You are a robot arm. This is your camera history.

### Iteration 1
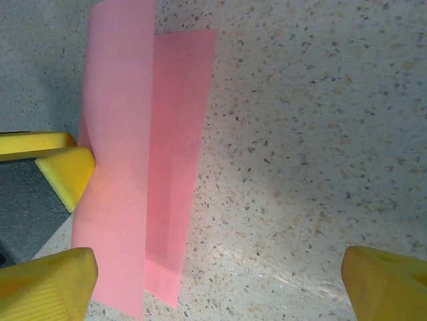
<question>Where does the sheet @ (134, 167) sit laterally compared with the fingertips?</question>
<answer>Just about 2.1 inches left.</answer>

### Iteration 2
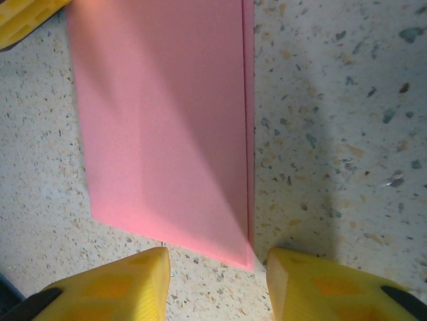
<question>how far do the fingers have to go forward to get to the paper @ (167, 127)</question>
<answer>1.3 inches more.</answer>

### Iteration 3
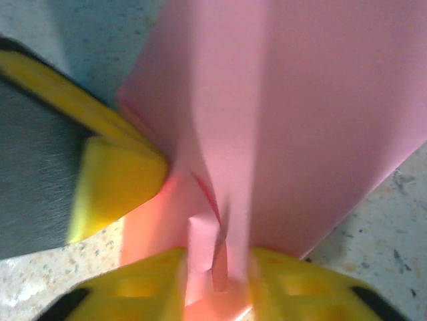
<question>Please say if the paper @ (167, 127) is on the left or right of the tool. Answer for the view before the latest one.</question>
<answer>It's left for the paper @ (167, 127).</answer>

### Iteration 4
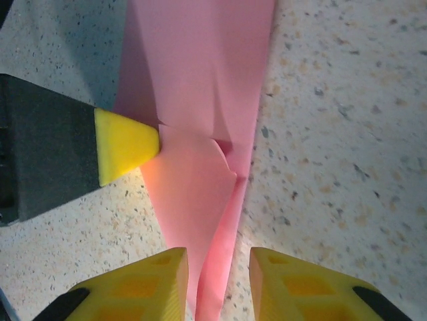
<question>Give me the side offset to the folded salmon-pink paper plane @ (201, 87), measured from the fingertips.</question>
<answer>My estimate is 0.3 inches left.</answer>

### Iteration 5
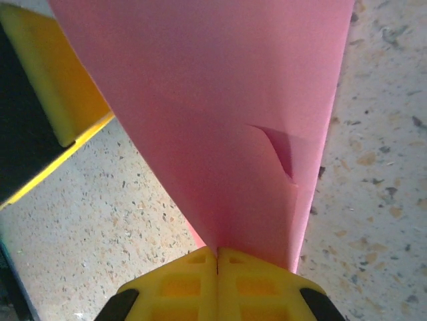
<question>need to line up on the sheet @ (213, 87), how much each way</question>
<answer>Move 0.1 inches left and 2.3 inches up.</answer>
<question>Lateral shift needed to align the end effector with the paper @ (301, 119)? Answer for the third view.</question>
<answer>1.1 inches right, roughly.</answer>
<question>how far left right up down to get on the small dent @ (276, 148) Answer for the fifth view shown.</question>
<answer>Translate 0.7 inches right and 1.7 inches up.</answer>
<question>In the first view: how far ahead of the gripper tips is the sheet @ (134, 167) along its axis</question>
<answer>Roughly 3.0 inches ahead of the tips.</answer>
